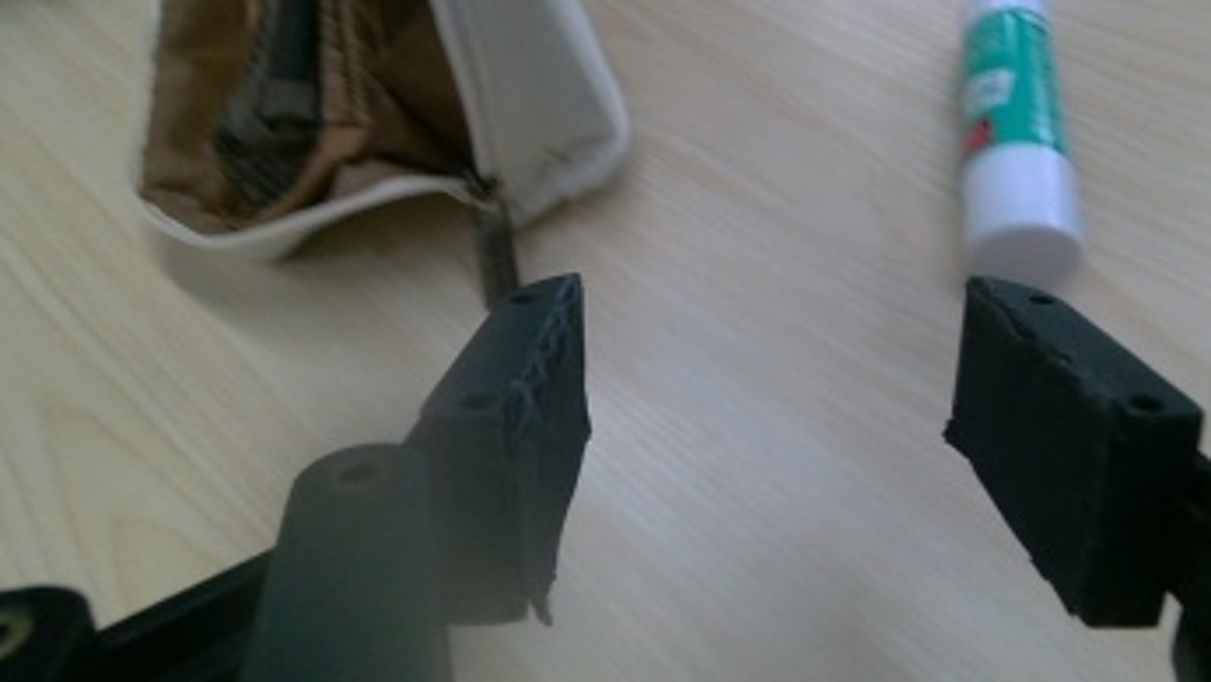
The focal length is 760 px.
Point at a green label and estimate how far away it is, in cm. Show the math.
Position in the image: (1013, 117)
Opposite edges: (965, 84), (1056, 81)
Apparent size = sqrt((1056 - 965)**2 + (84 - 81)**2) = 91 px
True size ~ 2.3 cm
Depth = focal length * true size / apparent size = 760 * 2.3 / 91 = 19.2 cm
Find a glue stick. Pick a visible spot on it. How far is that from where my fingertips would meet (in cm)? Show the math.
Where the fingertips would meet: at (765, 330), depth ~ 11.2 cm
Glue stick: at (1020, 187), depth ~ 17.6 cm
Ahead = object depth - fingertip depth = 17.6 - 11.2 = 6.4 cm
Right of the fingertips ~ 6.4 cm
Down from the fingertips ~ -2.9 cm
Distance = sqrt(ahead**2 + right**2 + down**2) = sqrt(6.4**2 + 6.4**2 + (-2.9)**2) = 9.5 cm
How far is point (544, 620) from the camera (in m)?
0.146
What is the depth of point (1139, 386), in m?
0.073
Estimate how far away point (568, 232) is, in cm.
20.5
